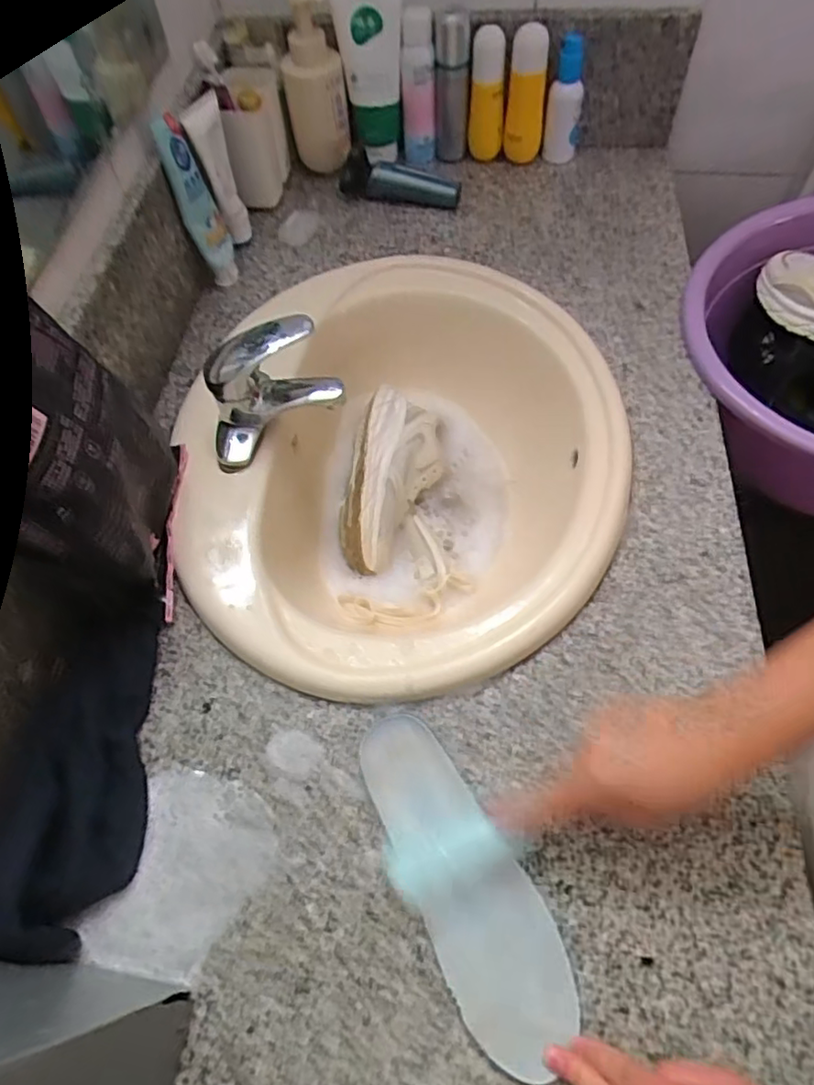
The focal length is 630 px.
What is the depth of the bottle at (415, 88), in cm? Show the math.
Edge pixels: (416, 6), (418, 168)
True size ≈ 21.4 cm
Size in the image = √((418 − 416)² + (168 − 6)²) = 162 px
Distance from the camera = focal length × true size ÷ size in the image = 630 × 21.4 ÷ 162 = 83.2 cm
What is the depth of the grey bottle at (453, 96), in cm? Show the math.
Edge pixels: (452, 11), (452, 163)
True size ≈ 20.0 cm
Size in the image = 163 − 11 = 152 px
Distance from the camera = focal length × true size ÷ size in the image = 630 × 20.0 ÷ 152 = 82.9 cm
